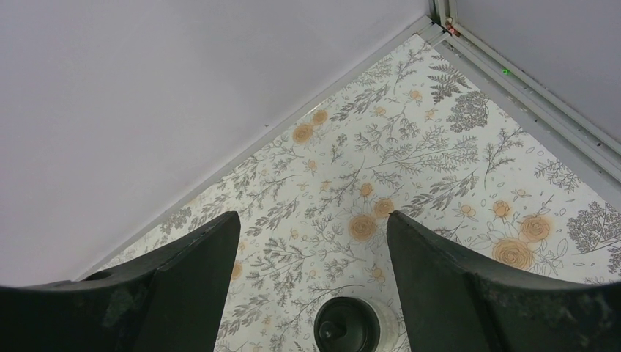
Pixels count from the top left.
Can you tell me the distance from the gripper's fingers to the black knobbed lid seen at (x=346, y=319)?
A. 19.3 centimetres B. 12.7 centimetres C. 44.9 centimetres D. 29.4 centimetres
A
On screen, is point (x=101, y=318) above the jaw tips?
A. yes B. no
B
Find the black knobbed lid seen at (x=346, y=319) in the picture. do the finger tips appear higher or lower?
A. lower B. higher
B
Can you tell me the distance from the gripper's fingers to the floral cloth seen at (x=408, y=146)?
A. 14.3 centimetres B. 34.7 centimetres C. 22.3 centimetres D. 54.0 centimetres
B
